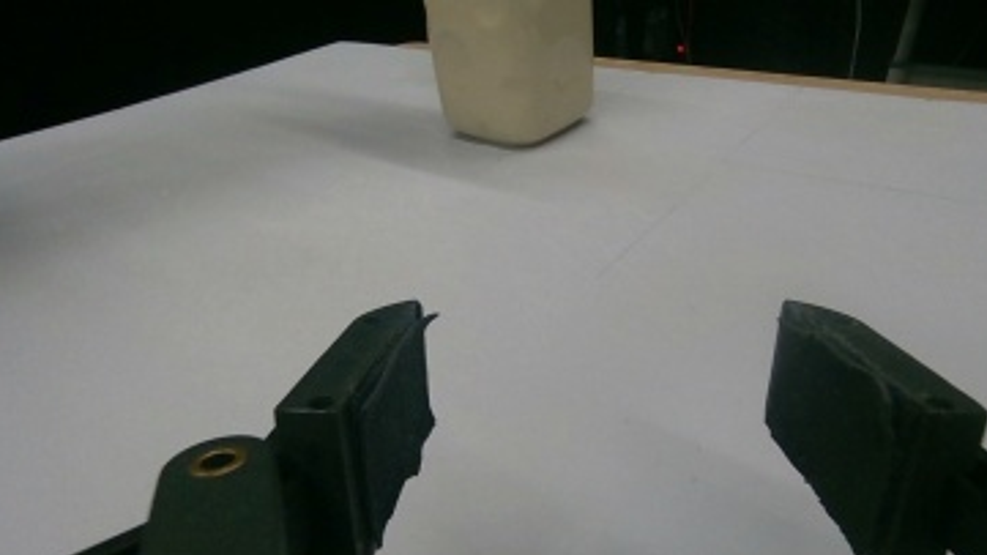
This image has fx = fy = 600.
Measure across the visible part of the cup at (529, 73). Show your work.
Real span ≈ 9.5 cm
Edge pixels: (436, 73), (591, 73)
Apparent span = 591 - 436 = 155 px
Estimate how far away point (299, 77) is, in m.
0.543
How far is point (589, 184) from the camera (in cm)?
31.4
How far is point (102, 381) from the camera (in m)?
0.213
